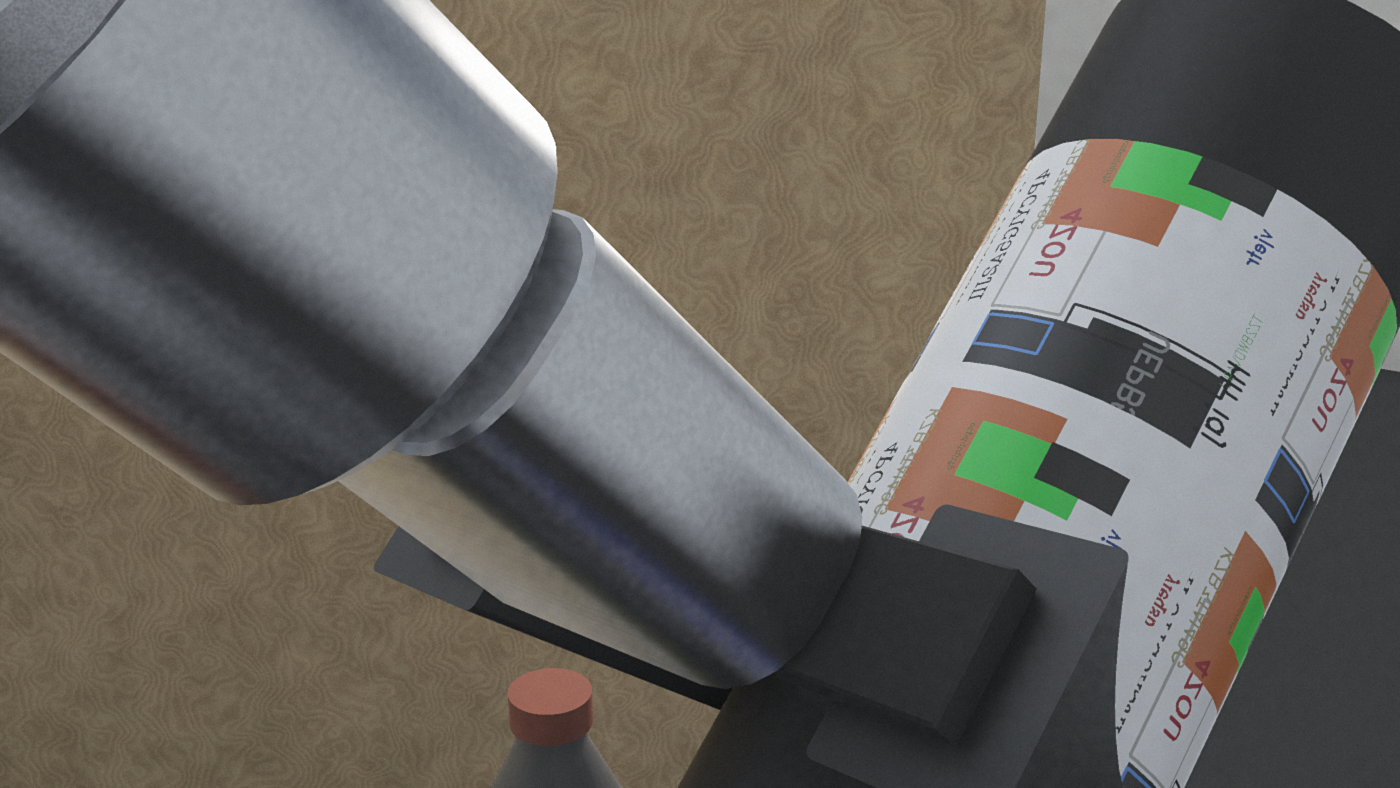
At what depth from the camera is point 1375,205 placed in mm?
301

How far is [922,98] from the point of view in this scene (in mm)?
912

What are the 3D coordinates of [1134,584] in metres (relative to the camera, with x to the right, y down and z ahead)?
(0.069, 0.030, 0.275)

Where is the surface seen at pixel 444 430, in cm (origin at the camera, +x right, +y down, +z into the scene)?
(-2.8, 0.4, 18.9)

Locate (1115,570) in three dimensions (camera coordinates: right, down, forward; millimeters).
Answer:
(50, 21, 209)

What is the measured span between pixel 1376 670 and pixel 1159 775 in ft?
8.512

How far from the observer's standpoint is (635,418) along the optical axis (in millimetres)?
197

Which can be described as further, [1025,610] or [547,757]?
[547,757]

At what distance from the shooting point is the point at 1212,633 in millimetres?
283

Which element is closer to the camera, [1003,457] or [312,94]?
[312,94]

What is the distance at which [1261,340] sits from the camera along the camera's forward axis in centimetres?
28.9

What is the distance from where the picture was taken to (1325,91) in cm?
30.1

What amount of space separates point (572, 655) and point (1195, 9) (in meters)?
0.777

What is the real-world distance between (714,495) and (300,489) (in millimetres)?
48

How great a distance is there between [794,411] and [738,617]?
2.521 feet

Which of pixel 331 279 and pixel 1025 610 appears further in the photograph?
pixel 1025 610

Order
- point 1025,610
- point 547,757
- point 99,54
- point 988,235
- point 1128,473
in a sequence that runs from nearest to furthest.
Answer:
1. point 99,54
2. point 1025,610
3. point 1128,473
4. point 988,235
5. point 547,757

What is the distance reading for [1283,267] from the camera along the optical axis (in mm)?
292

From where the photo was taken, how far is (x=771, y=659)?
0.221m

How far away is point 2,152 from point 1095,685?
146 millimetres

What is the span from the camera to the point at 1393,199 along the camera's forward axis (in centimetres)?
30.3

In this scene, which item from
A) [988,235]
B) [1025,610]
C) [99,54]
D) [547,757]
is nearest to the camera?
[99,54]

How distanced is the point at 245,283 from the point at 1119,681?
0.160 meters
